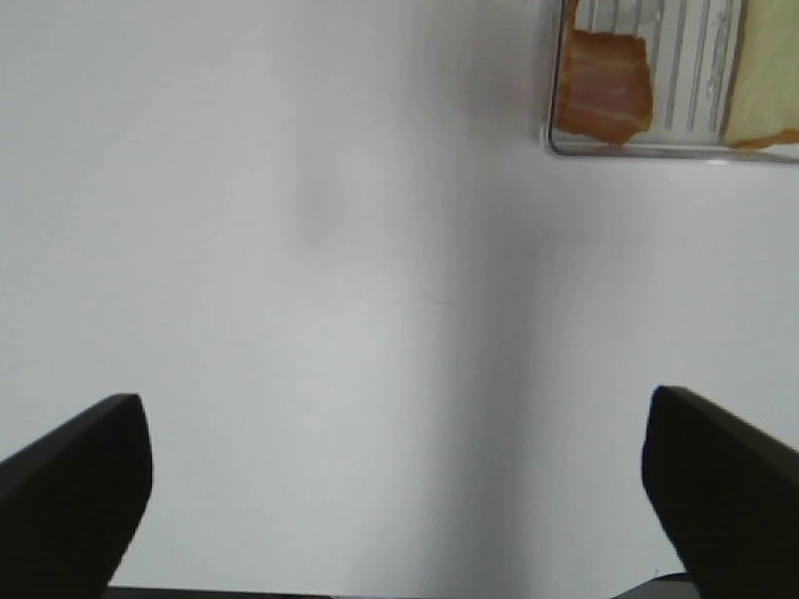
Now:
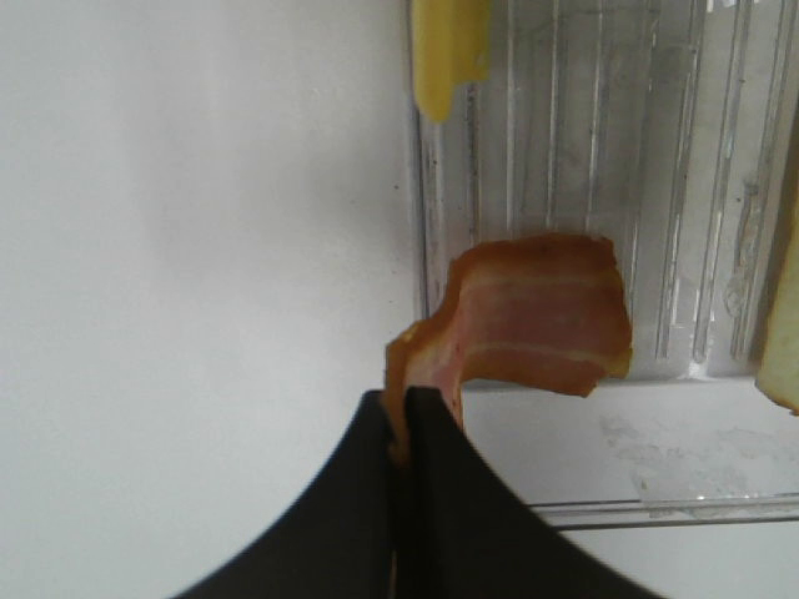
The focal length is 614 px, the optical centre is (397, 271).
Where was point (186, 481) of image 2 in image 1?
[361, 192]
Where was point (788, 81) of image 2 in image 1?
out of view
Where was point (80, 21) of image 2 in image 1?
out of view
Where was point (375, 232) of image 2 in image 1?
[506, 26]
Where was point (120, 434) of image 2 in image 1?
[326, 152]
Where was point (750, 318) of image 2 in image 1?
[721, 101]
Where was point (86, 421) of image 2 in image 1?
[307, 140]
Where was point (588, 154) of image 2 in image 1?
out of view
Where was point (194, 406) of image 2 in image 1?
[377, 136]
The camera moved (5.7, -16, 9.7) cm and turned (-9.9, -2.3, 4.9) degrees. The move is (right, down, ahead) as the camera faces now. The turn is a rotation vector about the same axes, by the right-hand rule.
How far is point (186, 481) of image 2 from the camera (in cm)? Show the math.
Same point in image 1: (361, 192)
Lens distortion: small
Without the rotation = (361, 192) rotated by (9.9, 2.3, -4.9) degrees = (373, 83)
Disparity in y = 83 - 481 = -398 px
Pixels from centre = 83 - 271 = -188 px
Depth = (focal length * move down - pixels from centre * move ahead) / disparity = (614 * (-16) - (-188) * 9.7) / (-398) = (-9824 - (-1823.6)) / (-398) = -8000.4 / (-398) = 20.1 cm
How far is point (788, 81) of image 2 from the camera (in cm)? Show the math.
Same point in image 1: out of view, so can't triangulate
Estimated depth ≈ 15.8 cm
